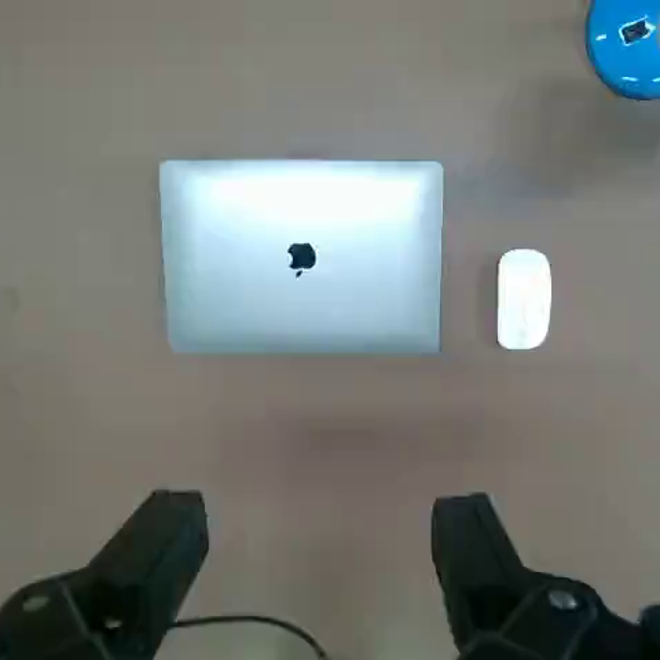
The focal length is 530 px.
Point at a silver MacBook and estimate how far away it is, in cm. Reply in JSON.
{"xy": [293, 255], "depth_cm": 58.0}
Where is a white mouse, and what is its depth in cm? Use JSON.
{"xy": [523, 268], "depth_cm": 58.6}
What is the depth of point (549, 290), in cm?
59.1
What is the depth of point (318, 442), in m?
0.623
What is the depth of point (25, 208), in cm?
57.5
